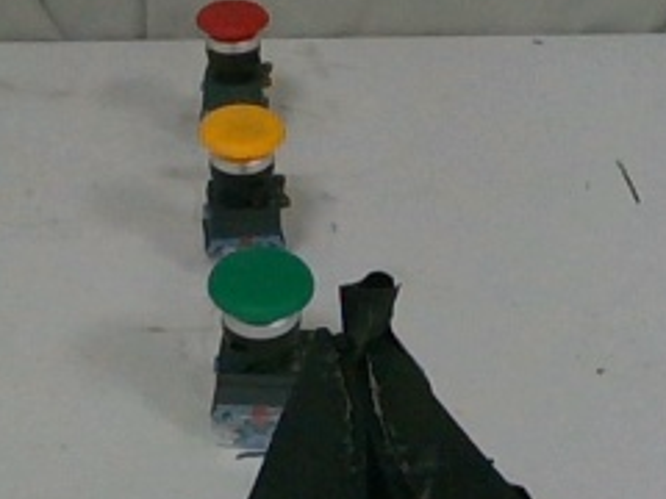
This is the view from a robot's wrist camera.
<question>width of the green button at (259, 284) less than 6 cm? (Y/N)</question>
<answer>Y</answer>
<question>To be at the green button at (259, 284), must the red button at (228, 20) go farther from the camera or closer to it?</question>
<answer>Closer</answer>
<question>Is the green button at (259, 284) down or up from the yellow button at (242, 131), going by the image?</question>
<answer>Down</answer>
